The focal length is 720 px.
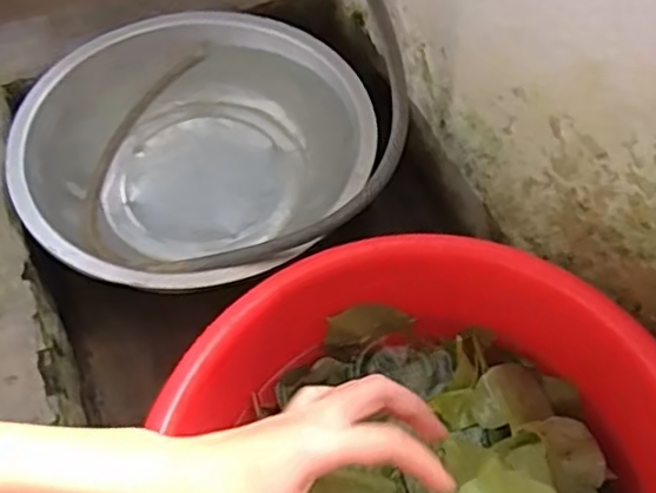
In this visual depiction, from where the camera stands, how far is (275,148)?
0.966m

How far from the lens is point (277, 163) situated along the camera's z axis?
956mm

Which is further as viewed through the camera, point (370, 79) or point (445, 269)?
point (370, 79)

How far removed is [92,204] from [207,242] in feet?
0.475

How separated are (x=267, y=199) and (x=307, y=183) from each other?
57mm

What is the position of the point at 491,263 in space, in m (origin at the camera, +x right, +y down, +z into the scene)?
(0.115, 0.012, 0.496)

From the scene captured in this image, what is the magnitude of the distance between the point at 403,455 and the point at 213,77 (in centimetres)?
77.2

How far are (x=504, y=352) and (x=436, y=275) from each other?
97mm

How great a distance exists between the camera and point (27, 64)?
3.292ft

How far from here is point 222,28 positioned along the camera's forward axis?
1000 mm

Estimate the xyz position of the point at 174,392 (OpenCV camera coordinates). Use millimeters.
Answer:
(-96, 91, 461)

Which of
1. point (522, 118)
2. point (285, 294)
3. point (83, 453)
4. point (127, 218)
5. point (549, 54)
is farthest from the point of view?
point (127, 218)

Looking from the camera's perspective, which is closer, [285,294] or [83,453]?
[83,453]

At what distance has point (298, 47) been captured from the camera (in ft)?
3.247

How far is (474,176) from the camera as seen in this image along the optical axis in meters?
0.809

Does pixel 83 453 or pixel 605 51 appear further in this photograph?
pixel 605 51

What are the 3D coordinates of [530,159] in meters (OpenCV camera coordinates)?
(0.194, -0.083, 0.672)

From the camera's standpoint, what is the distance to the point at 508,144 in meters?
0.704

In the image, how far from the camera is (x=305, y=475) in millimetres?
315

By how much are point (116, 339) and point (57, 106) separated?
0.313 meters

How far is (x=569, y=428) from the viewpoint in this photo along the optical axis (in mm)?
510

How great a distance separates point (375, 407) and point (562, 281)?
0.668 ft

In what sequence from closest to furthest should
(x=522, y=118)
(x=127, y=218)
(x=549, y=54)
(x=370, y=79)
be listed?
(x=549, y=54), (x=522, y=118), (x=127, y=218), (x=370, y=79)
